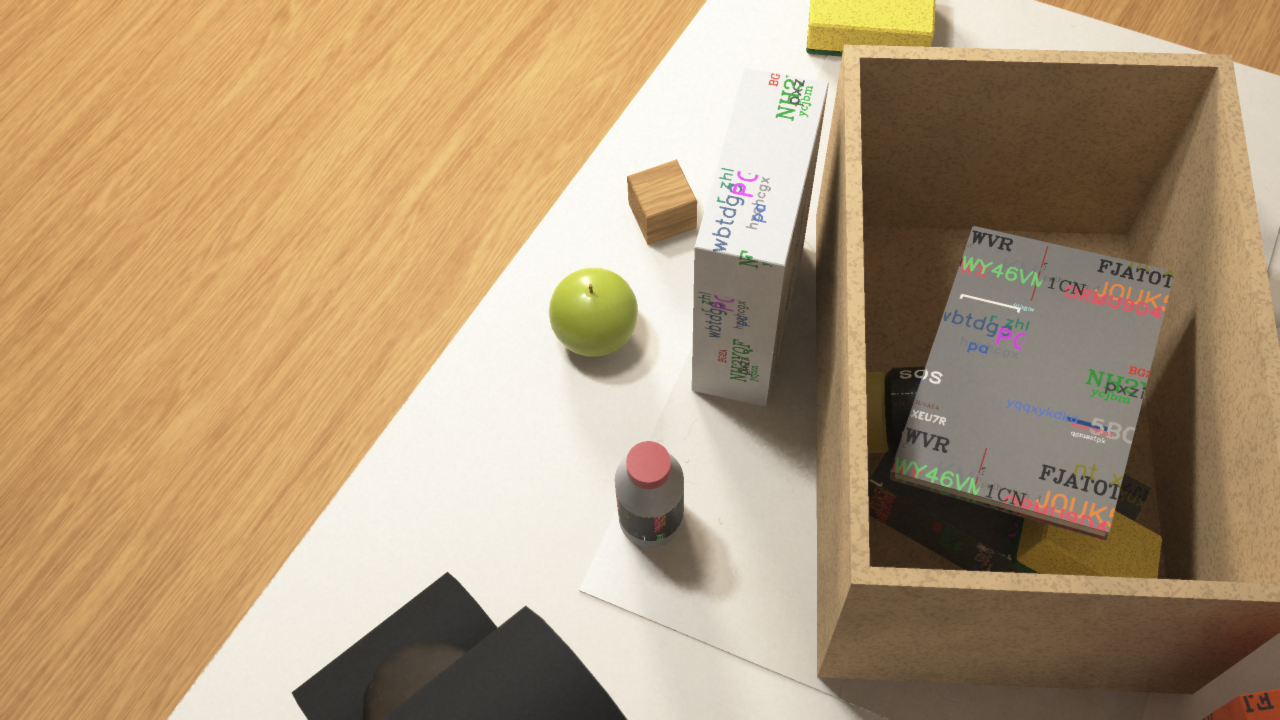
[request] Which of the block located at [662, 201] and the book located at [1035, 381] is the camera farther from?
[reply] the block
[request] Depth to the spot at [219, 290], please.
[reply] 194.7 centimetres
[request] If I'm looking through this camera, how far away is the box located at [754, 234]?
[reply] 91.1 centimetres
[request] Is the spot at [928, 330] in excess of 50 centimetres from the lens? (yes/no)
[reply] yes
